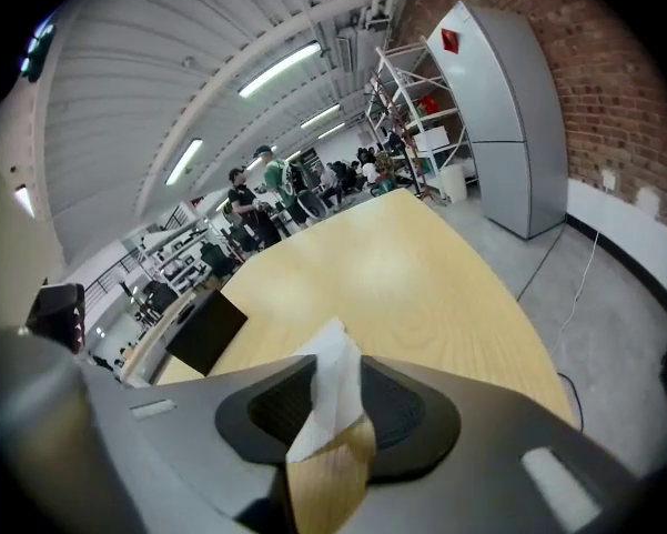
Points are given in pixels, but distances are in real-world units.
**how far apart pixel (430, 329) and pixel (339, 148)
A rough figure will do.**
633 cm

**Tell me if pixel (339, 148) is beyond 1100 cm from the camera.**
No

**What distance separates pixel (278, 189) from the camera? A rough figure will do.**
202 cm

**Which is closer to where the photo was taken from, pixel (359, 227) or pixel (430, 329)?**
Pixel (430, 329)

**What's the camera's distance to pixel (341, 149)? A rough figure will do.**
501 cm

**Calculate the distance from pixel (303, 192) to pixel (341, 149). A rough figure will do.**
420 cm

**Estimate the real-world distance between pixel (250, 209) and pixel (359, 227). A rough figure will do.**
227 cm

